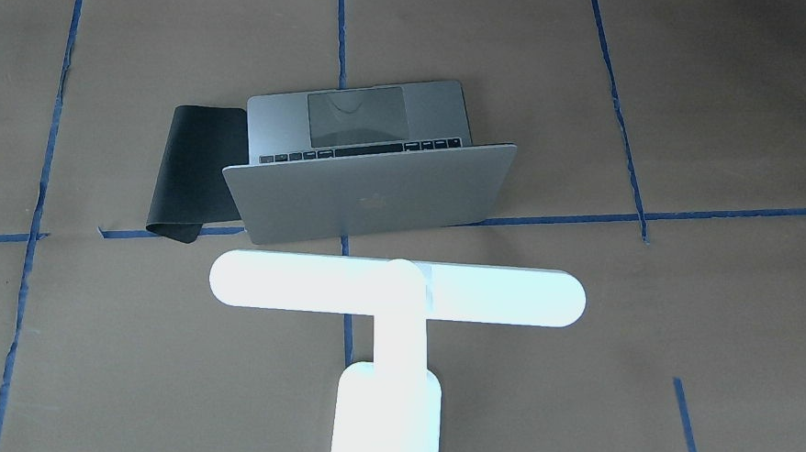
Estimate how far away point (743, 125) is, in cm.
92.4
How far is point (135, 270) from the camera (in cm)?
80.4
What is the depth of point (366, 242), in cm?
82.5
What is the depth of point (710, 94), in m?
0.941
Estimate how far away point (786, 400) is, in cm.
77.3
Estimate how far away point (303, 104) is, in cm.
89.6
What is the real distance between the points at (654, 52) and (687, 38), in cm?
6.1
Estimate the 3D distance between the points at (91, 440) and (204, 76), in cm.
48.6
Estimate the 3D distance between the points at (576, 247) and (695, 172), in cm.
20.9
